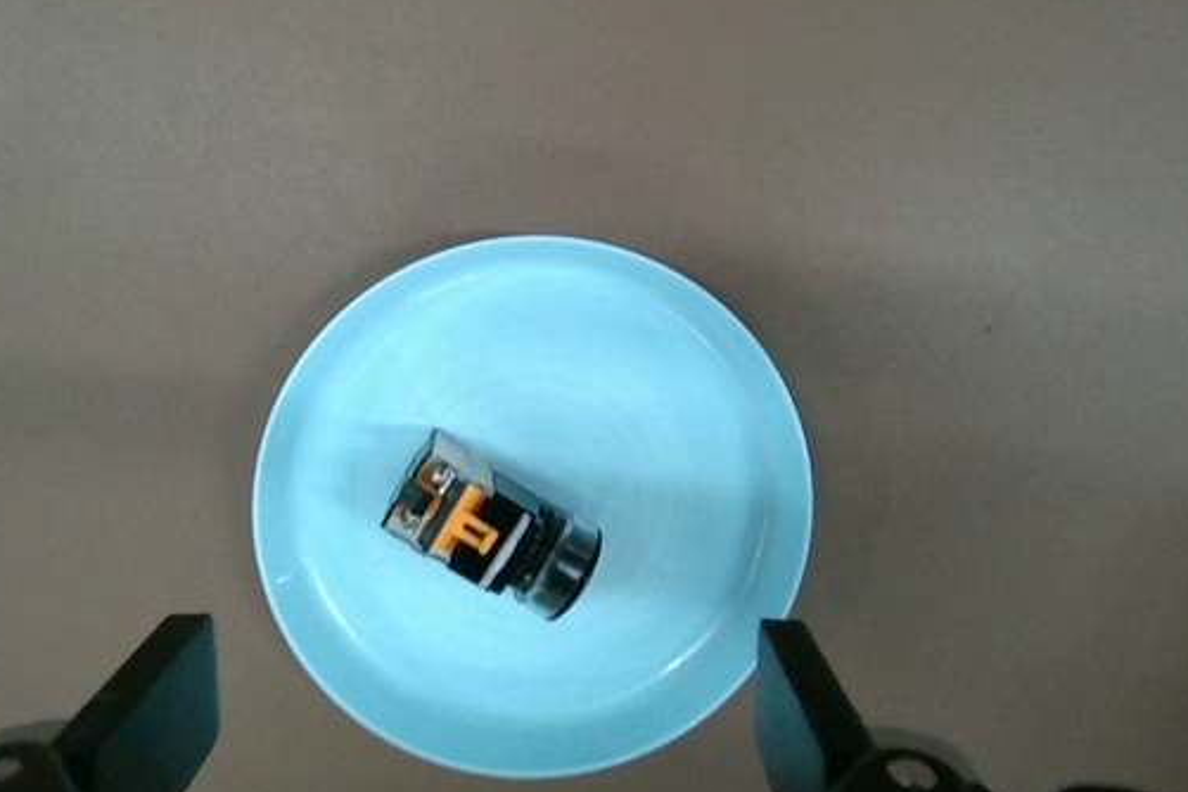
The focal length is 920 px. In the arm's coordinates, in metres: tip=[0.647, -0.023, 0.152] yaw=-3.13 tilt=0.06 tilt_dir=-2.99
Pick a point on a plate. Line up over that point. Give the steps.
Plate: pixel (608, 359)
Spot straight below the gripper: (488, 487)
Offset right in the image ≈ 0.041 m
Offset up in the image ≈ 0.037 m
Image right, in the arm's axes = (cos(yaw), sin(yaw)) = (cos(-3.13), sin(-3.13)) = (-1.000, -0.012)
Image up, in the arm's axes = (-sin(yaw), cos(yaw)) = (0.012, -1.000)
Move = offset right × image right + offset up × image up = 0.041 × (-1.000, -0.012) + 0.037 × (0.012, -1.000) = (-0.041, -0.037) m
New position = tip + move = (0.647, -0.023) + (-0.041, -0.037) = (0.606, -0.060) m
Length of the move = √((-0.041)² + (-0.037)²) = 0.055 m
Lined up already (within 0.02 m)? 0.055 ≥ 0.02, so no
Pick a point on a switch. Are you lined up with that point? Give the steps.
Switch: pixel (489, 527)
Spot straight below the gripper: (488, 487)
Offset right in the image ≈ 0.000 m
Offset up in the image ≈ -0.012 m
Image right, in the arm's axes = (cos(yaw), sin(yaw)) = (cos(-3.13), sin(-3.13)) = (-1.000, -0.012)
Image up, in the arm's axes = (-sin(yaw), cos(yaw)) = (0.012, -1.000)
Move = offset right × image right + offset up × image up = 0.000 × (-1.000, -0.012) + (-0.012) × (0.012, -1.000) = (0.000, 0.012) m
New position = tip + move = (0.647, -0.023) + (0.000, 0.012) = (0.647, -0.011) m
Length of the move = √(0.000² + 0.012²) = 0.012 m
Lined up (within 0.02 m)? 0.012 < 0.02, so yes
